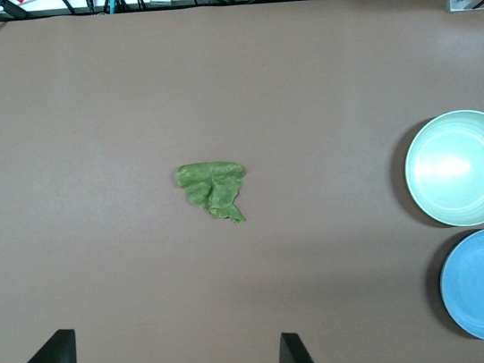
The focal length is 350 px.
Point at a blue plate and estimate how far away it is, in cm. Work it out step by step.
Pixel: (465, 284)
Endpoints: (462, 240), (462, 328)
Size in pixels = 328 - 240 = 88 px
Actual size ~ 15.1 cm
Depth = focal length * actual size / size in pixels = 350 * 15.1 / 88 = 60.1 cm
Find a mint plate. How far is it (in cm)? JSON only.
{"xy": [448, 168], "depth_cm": 60.5}
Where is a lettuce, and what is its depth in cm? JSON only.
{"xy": [212, 188], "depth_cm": 61.3}
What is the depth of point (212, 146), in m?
0.620
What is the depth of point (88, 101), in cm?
62.3
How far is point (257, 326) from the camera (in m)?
0.620
